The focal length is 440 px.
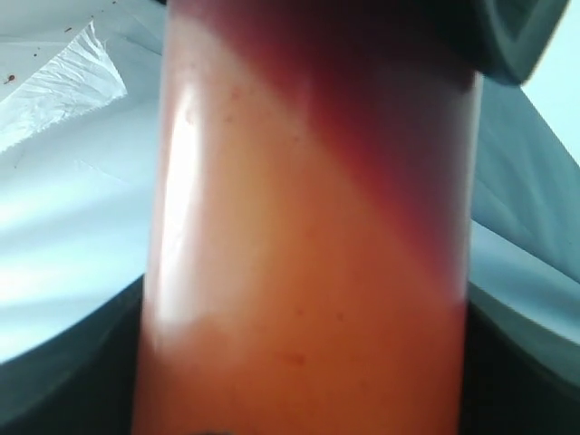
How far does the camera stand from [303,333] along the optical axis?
68 millimetres

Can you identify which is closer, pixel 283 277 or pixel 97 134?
pixel 283 277

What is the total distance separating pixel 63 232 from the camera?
769mm

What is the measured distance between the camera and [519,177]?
0.883 meters

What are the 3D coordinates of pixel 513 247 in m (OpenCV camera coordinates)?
(0.423, 0.096, 0.849)

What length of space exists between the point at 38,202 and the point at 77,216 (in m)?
0.069

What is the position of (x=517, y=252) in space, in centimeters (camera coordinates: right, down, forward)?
(42.9, 10.5, 84.8)

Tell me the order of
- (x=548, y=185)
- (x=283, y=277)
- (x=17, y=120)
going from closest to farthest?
(x=283, y=277)
(x=17, y=120)
(x=548, y=185)

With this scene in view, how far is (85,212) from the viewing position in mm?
777

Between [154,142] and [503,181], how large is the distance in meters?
0.667

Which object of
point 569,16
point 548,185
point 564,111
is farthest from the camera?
point 548,185

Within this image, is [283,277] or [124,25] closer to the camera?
[283,277]

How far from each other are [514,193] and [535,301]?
20.4 cm

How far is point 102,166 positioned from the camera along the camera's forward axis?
0.792 meters

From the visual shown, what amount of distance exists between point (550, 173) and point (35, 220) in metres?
0.960

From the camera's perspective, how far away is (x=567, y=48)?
0.990 ft

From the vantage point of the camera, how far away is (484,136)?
2.903 feet

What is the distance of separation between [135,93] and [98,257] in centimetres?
30.0

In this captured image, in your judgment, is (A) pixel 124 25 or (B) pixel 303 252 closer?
(B) pixel 303 252

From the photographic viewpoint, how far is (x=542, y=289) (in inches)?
32.96

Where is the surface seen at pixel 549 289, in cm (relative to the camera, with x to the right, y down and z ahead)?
(48.5, 17.3, 83.9)

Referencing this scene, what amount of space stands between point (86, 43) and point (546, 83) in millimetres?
741

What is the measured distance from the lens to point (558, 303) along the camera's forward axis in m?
0.835
